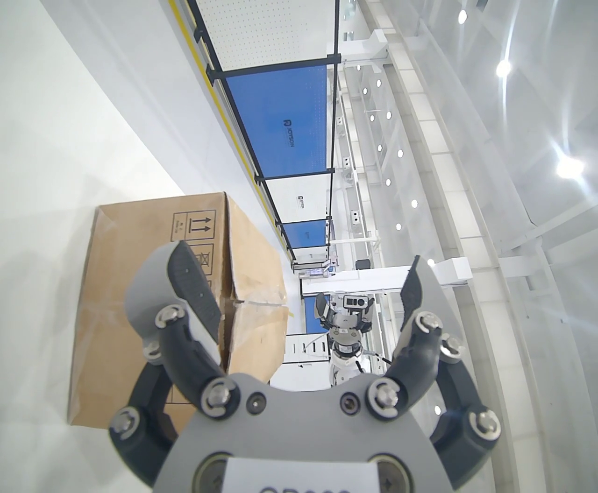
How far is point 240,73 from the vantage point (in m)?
1.90

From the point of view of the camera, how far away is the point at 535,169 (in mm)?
3197

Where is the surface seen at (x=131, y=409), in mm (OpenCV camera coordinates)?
(-53, 50, 65)

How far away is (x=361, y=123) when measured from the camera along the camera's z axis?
7.03 meters

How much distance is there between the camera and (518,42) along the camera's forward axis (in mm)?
2937

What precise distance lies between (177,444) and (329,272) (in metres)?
6.48

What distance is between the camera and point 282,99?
214.6 cm

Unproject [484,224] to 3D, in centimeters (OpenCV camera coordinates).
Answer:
(357.6, -45.0, 427.0)

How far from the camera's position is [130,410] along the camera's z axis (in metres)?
0.06

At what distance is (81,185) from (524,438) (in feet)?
18.75

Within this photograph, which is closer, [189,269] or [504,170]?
[189,269]

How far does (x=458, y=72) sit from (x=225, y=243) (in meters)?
6.31

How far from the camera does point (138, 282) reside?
0.08 meters

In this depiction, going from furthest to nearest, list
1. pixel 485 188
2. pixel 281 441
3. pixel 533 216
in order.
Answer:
1. pixel 485 188
2. pixel 533 216
3. pixel 281 441

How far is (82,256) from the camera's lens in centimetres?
23.6

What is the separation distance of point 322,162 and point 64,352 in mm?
3021

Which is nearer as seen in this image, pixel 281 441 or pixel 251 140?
pixel 281 441
